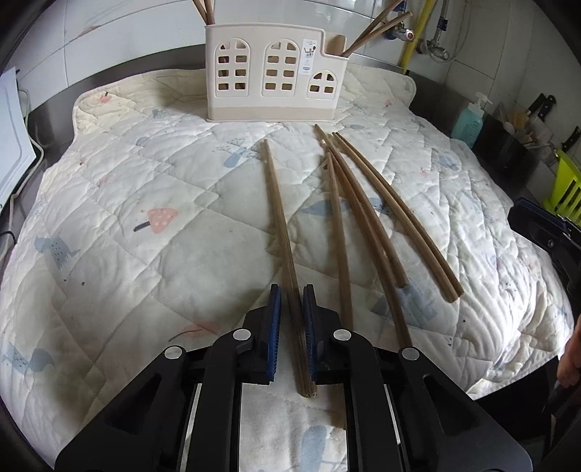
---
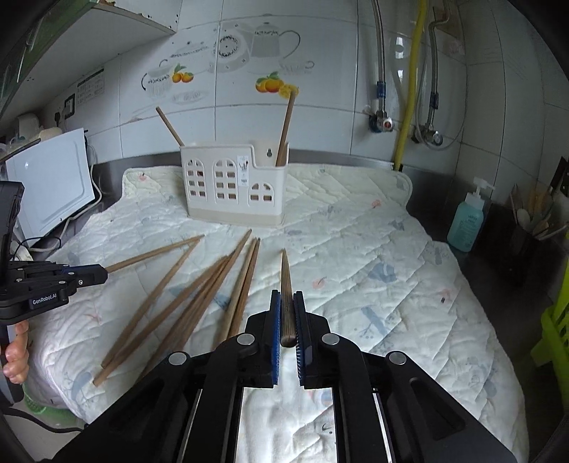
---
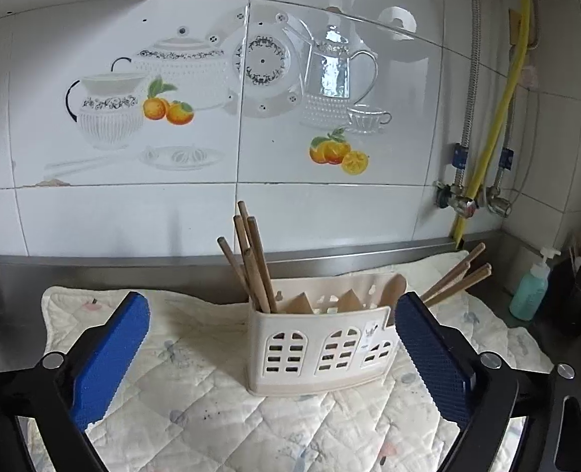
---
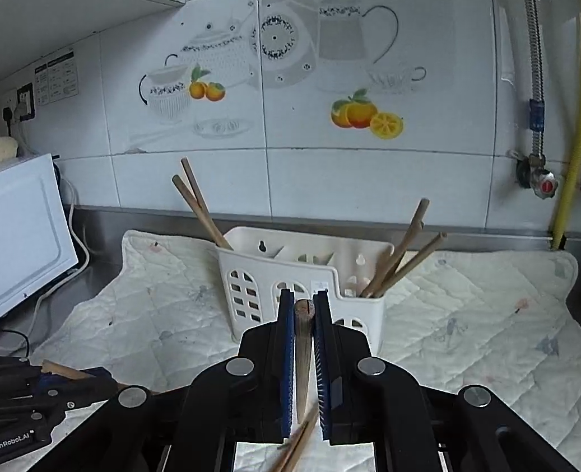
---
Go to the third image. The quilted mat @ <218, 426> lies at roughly 0.303 meters from the camera.
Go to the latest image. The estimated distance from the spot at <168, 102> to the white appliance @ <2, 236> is 0.394 meters.
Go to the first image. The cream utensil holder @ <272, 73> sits 0.232 meters from the camera.
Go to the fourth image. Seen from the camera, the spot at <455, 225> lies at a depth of 0.470 meters.
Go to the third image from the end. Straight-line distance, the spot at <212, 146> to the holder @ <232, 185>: 0.076 meters.
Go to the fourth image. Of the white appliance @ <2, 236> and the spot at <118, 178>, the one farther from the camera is the spot at <118, 178>.
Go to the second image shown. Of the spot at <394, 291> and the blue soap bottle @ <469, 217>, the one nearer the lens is the spot at <394, 291>.
